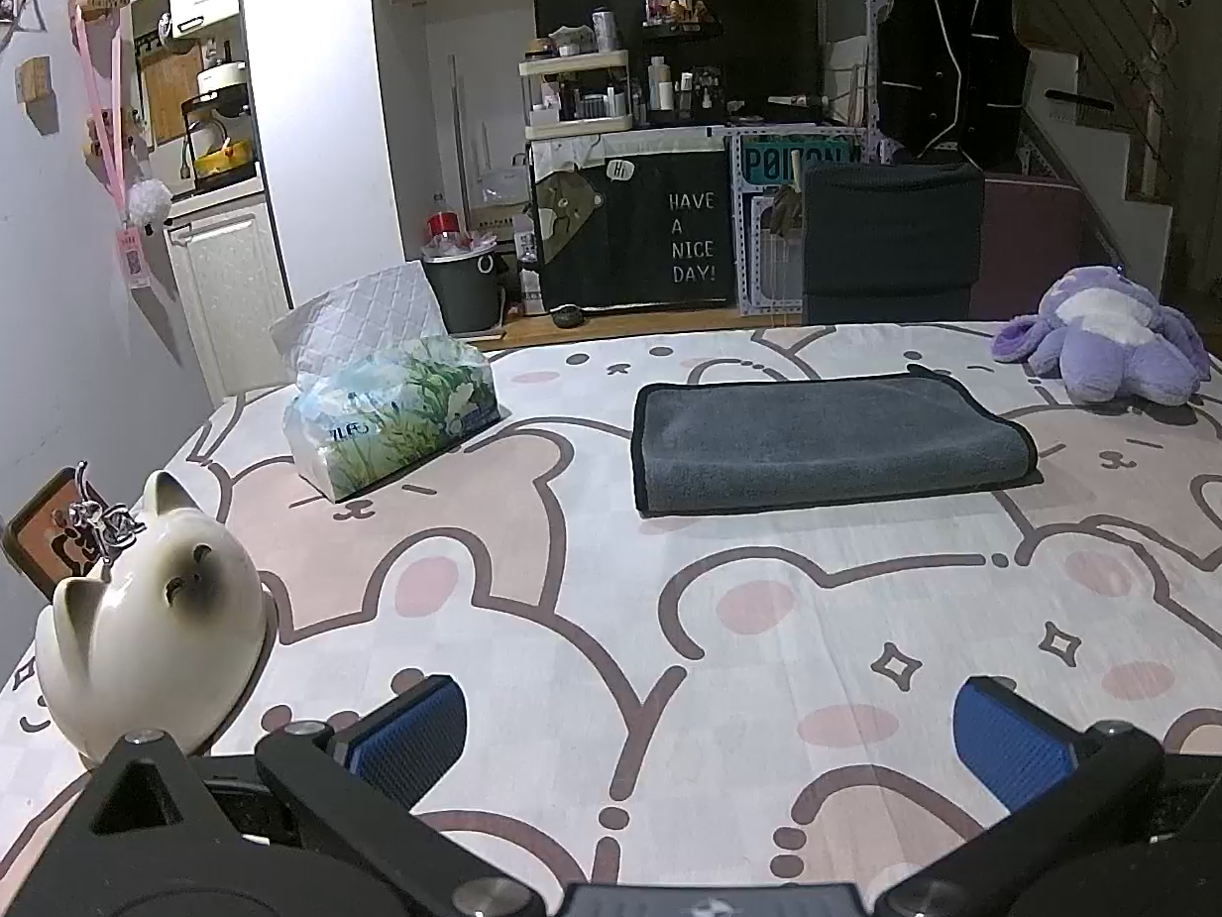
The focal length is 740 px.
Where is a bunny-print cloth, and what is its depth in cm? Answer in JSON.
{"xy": [762, 630], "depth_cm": 41.4}
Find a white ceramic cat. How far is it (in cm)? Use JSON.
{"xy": [153, 611], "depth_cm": 31.0}
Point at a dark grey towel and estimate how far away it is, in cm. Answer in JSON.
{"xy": [832, 442], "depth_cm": 56.5}
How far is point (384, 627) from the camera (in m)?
0.424
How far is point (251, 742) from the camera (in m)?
0.342
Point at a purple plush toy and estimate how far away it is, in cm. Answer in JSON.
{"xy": [1109, 348], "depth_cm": 60.7}
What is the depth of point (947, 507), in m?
0.508
